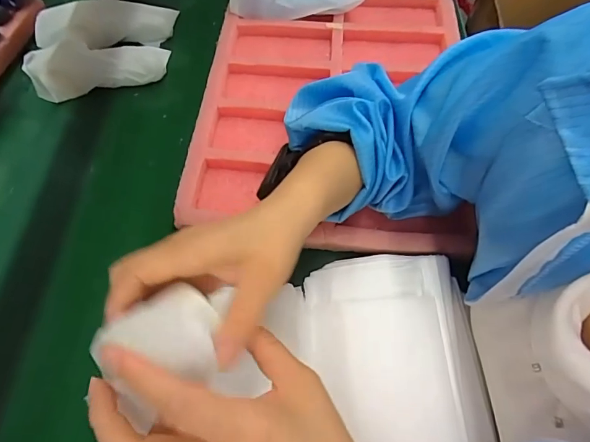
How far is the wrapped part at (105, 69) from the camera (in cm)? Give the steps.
Edges: (31, 80), (170, 51)
True size ≈ 19.7 cm
Size in the image = √((170 - 31)² + (80 - 51)²) = 142 px
Focal length ≈ 410 px
Depth = focal length · true size / size in the image = 410 · 19.7 / 142 = 56.9 cm
